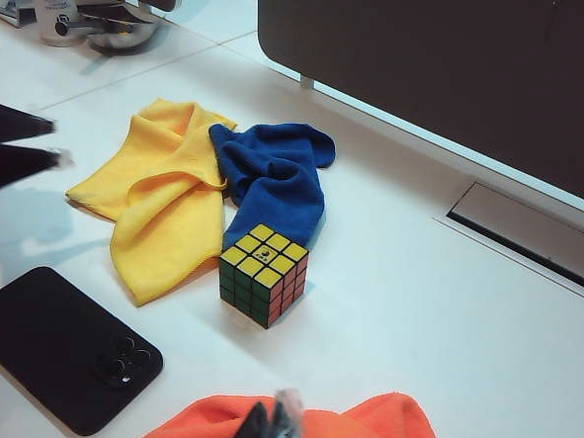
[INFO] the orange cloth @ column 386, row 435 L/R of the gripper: right
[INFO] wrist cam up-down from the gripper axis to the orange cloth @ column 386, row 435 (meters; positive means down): 0.206
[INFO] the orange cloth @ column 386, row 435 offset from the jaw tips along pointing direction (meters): 0.138
